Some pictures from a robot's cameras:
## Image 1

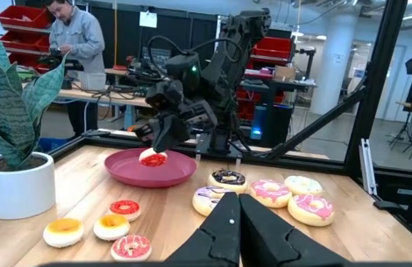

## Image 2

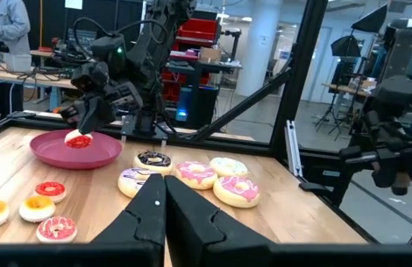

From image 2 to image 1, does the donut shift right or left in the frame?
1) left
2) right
2)
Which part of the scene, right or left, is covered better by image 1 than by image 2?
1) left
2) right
1)
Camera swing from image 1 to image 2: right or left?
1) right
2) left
1)
